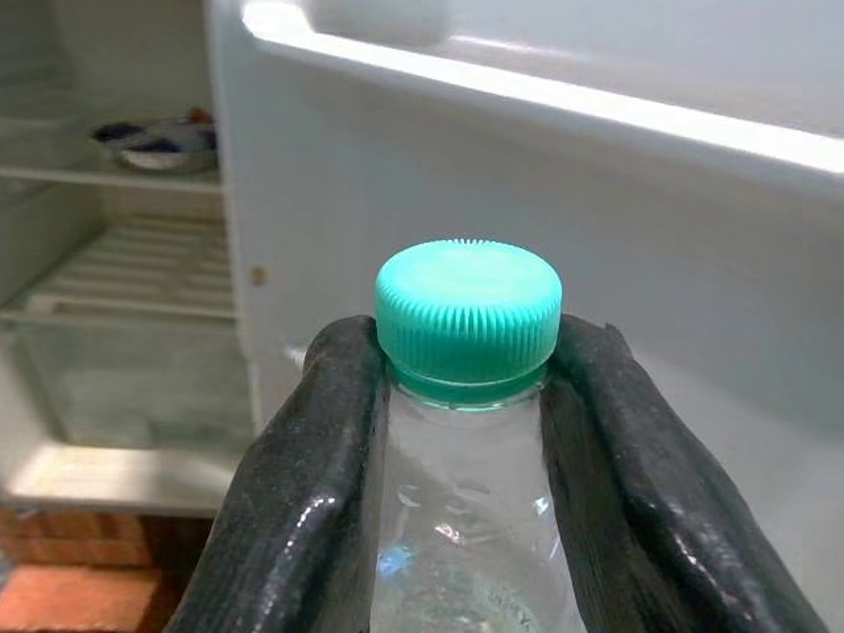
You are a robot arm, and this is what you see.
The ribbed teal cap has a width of three centimetres.
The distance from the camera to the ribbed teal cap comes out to seven centimetres.
